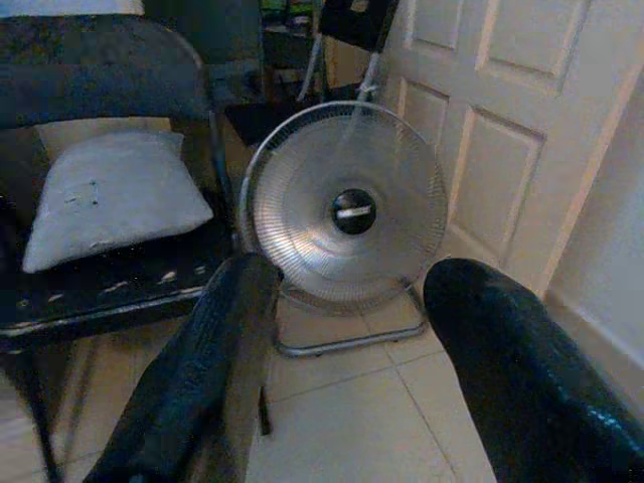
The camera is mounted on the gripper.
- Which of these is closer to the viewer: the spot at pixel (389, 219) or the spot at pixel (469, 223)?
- the spot at pixel (389, 219)
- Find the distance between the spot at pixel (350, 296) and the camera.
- ~857 mm
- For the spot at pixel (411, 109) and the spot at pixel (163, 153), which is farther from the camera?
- the spot at pixel (411, 109)
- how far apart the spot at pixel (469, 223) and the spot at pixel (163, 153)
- ~742 mm
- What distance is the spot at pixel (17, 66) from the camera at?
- ~662 mm
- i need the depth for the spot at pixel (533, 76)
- ~782 mm
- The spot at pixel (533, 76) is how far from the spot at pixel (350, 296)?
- ~561 mm
